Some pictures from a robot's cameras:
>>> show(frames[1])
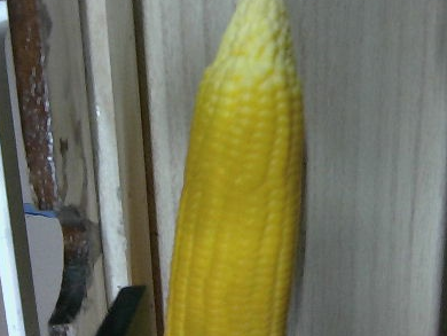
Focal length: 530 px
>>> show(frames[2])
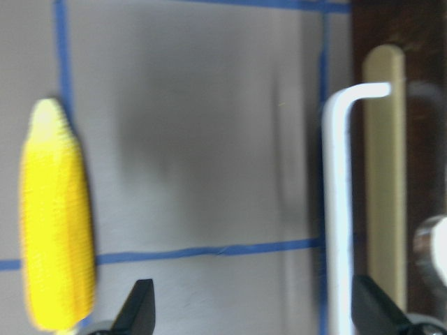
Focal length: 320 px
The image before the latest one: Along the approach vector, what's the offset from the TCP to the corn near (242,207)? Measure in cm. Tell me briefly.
About 3.4 centimeters.

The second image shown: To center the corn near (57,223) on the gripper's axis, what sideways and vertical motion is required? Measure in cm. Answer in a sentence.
It needs 14.1 centimeters left and 0.5 centimeters up.

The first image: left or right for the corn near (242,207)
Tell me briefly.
My answer: left.

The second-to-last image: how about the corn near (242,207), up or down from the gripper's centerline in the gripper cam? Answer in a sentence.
Nudge it up.

